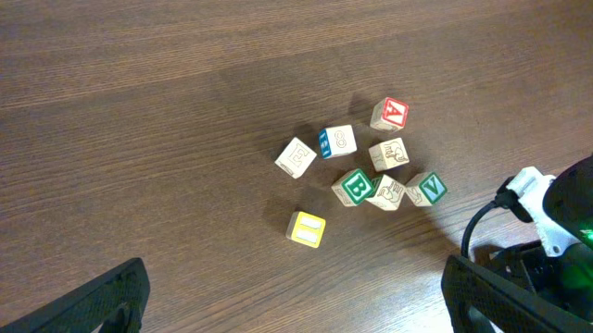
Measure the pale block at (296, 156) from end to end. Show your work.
Actual size ≈ 3.5 cm
Edge pixels: (285, 171), (306, 145)
Size in the image = √((306 - 285)² + (171 - 145)²) = 33 px
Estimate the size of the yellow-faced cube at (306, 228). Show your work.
Actual size ≈ 3.4 cm
Edge pixels: (290, 223), (322, 234)
Size in the image = √((322 - 290)² + (234 - 223)²) = 34 px
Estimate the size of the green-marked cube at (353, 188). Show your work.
Actual size ≈ 3.8 cm
Edge pixels: (339, 199), (366, 178)
Size in the image = √((366 - 339)² + (199 - 178)²) = 34 px
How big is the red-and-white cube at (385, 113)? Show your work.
Actual size ≈ 4.0 cm
Edge pixels: (373, 110), (406, 120)
Size in the image = √((406 - 373)² + (120 - 110)²) = 34 px
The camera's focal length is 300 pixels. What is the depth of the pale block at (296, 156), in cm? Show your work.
Depth = focal length · actual size / size in the image = 300 · 3.5 / 33 = 31.8 cm
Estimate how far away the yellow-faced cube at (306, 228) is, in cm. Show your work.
Depth = focal length · actual size / size in the image = 300 · 3.4 / 34 = 30.0 cm
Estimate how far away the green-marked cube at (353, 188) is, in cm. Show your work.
Depth = focal length · actual size / size in the image = 300 · 3.8 / 34 = 33.5 cm
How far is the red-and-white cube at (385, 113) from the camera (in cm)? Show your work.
Depth = focal length · actual size / size in the image = 300 · 4.0 / 34 = 35.3 cm
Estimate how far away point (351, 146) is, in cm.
33.3
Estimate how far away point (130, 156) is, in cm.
30.9
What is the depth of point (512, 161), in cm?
41.8
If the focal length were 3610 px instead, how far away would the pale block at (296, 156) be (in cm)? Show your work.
Depth = focal length · actual size / size in the image = 3610 · 3.5 / 33 = 382.9 cm
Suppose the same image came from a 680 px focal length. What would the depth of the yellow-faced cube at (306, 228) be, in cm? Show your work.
Depth = focal length · actual size / size in the image = 680 · 3.4 / 34 = 68.0 cm
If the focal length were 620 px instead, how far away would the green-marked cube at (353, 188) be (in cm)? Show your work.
Depth = focal length · actual size / size in the image = 620 · 3.8 / 34 = 69.3 cm
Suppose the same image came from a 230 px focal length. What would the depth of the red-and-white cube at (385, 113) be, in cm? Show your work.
Depth = focal length · actual size / size in the image = 230 · 4.0 / 34 = 27.1 cm
